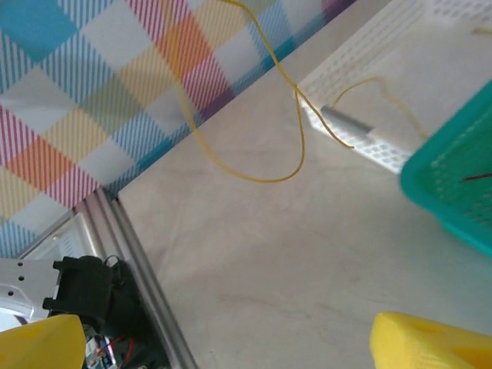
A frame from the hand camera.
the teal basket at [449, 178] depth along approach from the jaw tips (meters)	0.270
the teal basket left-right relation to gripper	right
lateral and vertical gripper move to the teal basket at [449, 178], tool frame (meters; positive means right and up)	[0.245, -0.060]
